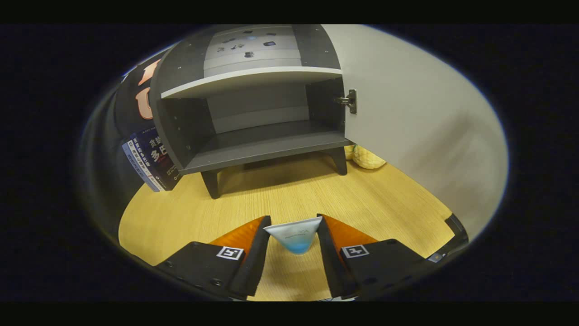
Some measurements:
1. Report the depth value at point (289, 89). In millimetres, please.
Approximately 442 millimetres.
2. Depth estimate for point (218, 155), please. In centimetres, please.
It's 29 centimetres away.
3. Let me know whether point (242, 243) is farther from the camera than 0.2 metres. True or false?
false
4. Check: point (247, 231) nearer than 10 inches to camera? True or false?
true
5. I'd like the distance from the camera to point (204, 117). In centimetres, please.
About 38 centimetres.
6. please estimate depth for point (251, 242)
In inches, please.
Depth: 4 inches.
